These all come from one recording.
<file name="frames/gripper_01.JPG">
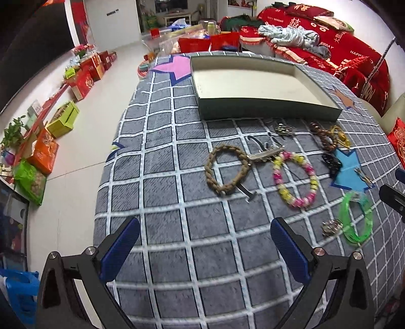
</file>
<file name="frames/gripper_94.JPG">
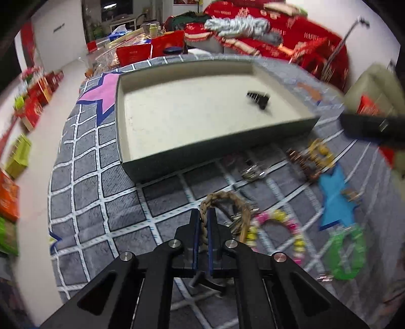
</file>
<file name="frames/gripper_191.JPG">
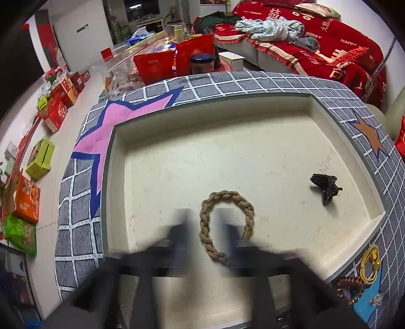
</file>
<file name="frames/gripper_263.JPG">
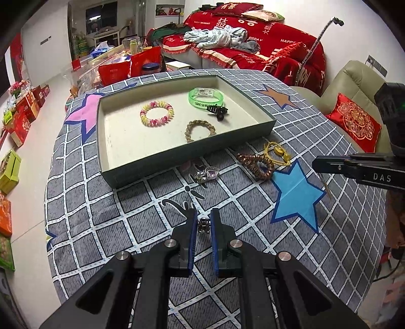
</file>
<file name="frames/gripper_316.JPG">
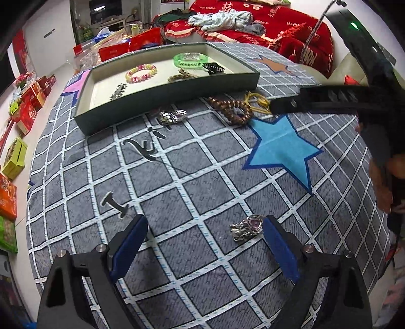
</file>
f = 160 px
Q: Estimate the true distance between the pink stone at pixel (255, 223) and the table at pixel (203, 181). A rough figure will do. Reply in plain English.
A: Approximately 62 millimetres.
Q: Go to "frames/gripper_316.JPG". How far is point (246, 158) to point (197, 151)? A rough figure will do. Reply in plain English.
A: Approximately 53 millimetres.
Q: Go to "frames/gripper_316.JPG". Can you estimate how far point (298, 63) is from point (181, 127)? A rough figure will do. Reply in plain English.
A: ~1014 millimetres
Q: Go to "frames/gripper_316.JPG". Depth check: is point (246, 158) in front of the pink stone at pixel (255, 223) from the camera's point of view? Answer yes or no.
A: no
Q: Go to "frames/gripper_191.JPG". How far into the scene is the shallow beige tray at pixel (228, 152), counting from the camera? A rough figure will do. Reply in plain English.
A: I'd estimate 166 millimetres.
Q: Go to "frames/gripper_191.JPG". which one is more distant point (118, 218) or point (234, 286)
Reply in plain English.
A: Point (118, 218).
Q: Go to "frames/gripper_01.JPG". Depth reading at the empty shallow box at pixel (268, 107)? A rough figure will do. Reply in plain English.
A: Roughly 204 millimetres from the viewpoint.
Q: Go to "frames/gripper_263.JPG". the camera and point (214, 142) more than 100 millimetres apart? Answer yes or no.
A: yes
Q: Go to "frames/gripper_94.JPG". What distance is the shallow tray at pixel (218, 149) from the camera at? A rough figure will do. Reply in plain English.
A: Estimated at 157 millimetres.
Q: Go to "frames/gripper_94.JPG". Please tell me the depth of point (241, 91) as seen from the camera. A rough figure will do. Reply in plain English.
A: Looks like 250 millimetres.
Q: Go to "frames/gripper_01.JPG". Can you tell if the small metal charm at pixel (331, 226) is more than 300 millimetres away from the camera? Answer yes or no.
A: no
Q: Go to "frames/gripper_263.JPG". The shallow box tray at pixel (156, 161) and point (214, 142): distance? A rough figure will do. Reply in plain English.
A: Roughly 83 millimetres in a straight line.
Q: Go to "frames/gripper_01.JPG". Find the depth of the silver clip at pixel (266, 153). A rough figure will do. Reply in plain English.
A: Depth: 177 millimetres.
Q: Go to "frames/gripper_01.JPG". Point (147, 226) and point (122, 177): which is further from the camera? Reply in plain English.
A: Point (122, 177), it's more distant.
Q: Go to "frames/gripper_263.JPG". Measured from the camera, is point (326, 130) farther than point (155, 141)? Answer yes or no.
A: yes
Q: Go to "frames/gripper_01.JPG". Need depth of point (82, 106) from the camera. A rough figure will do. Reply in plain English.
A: The depth is 1284 millimetres.
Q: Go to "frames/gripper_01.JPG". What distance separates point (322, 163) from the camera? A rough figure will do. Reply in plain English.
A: That's 178 millimetres.
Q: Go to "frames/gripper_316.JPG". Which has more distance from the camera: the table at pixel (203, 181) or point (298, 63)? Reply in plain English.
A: Point (298, 63) is the more distant one.
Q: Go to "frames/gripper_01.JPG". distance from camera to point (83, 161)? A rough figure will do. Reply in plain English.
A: About 885 millimetres from the camera.
